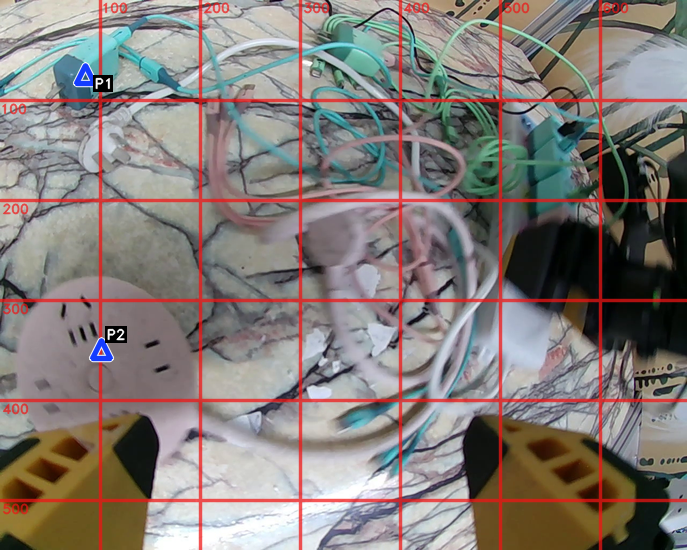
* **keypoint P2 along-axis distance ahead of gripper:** 47 millimetres.
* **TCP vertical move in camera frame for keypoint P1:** Up.
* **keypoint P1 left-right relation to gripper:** Left.
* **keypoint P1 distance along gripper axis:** 152 millimetres.
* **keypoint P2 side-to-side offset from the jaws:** Left: 88 millimetres.
